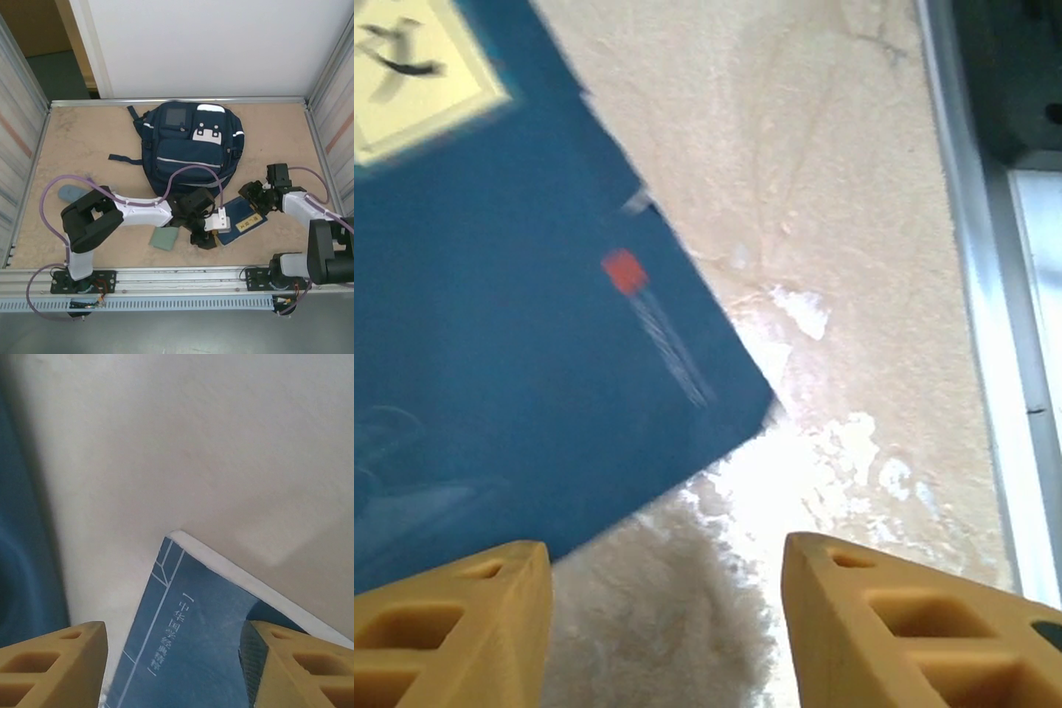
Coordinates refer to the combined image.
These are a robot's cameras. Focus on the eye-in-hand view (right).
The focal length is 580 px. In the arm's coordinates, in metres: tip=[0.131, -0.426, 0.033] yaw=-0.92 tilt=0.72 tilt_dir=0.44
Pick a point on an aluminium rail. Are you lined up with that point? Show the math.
Aluminium rail: pixel (1017, 383)
Spot straight below the gripper: (645, 551)
Gap right in the picture ≈ 0.086 m
Gap up in the picture ≈ 0.035 m
Picture right, in the arm's axes = (cos(yaw), sin(yaw)) = (cos(-0.92), sin(-0.92)) = (0.606, -0.796)
Picture up, in the arm's axes = (-sin(yaw), cos(yaw)) = (0.796, 0.606)
Move = gap right × picture right + gap up × picture up = 0.086 × (0.606, -0.796) + 0.035 × (0.796, 0.606) = (0.080, -0.047) m
Goal = tip + move = (0.131, -0.426) + (0.080, -0.047) = (0.211, -0.473) m
Length of the move = √(0.080² + (-0.047)²) = 0.093 m
Lined up (within 0.02 m)? 0.093 ≥ 0.02, so no
